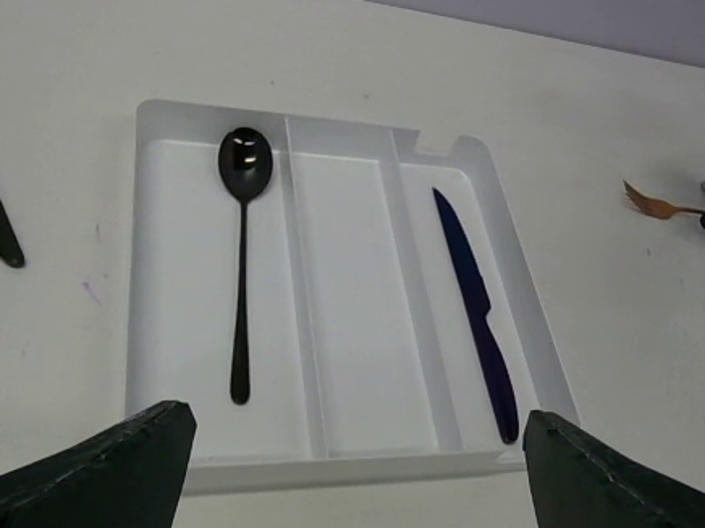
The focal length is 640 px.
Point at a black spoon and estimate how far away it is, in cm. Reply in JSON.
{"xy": [244, 155], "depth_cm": 43.2}
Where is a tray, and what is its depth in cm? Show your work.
Position in the image: (367, 381)
Edges: (131, 294), (540, 310)
Size in the image = √((540 - 131)² + (310 - 294)²) = 409 px
Actual size ≈ 26.8 cm
Depth = focal length × actual size / size in the image = 640 × 26.8 / 409 = 41.9 cm
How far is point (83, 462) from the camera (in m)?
0.104
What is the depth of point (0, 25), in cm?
46.6
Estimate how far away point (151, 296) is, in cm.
38.7
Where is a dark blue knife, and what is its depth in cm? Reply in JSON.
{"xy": [468, 273], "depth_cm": 46.7}
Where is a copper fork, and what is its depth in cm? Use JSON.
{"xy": [650, 207], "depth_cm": 57.6}
